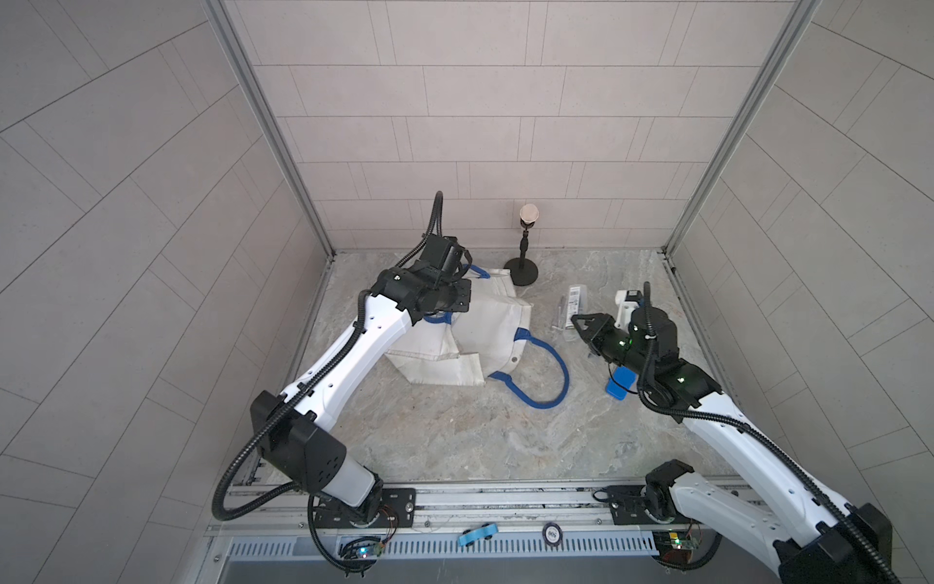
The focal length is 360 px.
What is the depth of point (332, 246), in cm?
123.7
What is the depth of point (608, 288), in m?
1.126
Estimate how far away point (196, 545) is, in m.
0.695
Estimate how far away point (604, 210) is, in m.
1.151
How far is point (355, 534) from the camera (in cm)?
71.4
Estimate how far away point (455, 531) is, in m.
0.714
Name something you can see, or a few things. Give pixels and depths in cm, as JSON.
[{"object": "black stand with pink ball", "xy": [529, 213], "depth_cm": 94.8}, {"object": "round black badge", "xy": [552, 532], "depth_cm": 71.2}, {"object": "blue tape piece", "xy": [491, 530], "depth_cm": 69.9}]
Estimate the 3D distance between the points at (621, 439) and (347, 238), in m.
1.012
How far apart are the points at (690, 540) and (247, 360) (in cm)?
103.1
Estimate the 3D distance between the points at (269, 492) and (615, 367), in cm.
79.2
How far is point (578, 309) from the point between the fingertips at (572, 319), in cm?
2.5
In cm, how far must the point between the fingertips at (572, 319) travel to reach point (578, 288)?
7.5
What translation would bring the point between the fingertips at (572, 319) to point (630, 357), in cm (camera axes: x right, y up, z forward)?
6.6, -5.1, -14.4
